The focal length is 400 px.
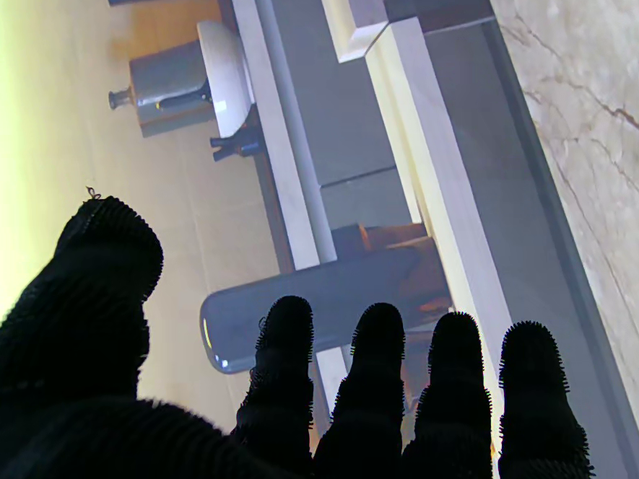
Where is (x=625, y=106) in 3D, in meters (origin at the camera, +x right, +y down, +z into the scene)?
(0.206, -0.090, 0.249)

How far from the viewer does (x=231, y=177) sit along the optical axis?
1.450ft

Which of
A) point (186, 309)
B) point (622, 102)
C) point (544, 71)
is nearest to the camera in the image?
point (622, 102)

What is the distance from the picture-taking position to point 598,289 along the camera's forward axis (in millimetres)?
364

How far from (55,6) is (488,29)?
1.722 feet

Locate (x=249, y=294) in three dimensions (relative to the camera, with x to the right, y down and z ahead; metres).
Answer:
(-0.071, 0.057, 0.415)

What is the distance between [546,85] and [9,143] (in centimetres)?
58.8

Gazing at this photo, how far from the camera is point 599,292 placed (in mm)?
363

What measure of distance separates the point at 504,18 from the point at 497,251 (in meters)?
0.252

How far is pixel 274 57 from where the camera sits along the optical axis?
0.461 metres

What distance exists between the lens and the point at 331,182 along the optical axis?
427 millimetres

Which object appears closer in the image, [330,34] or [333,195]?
[333,195]

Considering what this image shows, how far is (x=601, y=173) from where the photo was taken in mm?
304

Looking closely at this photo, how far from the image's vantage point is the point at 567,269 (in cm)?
38.5

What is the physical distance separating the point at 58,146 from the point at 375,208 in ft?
1.212

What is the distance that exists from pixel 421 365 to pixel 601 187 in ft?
0.743

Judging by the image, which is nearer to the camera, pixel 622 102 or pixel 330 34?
pixel 622 102

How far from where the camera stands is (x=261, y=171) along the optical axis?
439mm

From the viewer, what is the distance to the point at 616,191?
28.7cm

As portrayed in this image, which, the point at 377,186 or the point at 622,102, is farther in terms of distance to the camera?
the point at 377,186

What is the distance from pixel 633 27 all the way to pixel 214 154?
0.380 m

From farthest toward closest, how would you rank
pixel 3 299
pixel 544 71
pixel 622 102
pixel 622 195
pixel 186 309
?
pixel 3 299, pixel 186 309, pixel 544 71, pixel 622 195, pixel 622 102

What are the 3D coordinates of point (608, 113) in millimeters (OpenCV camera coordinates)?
(210, -92, 271)
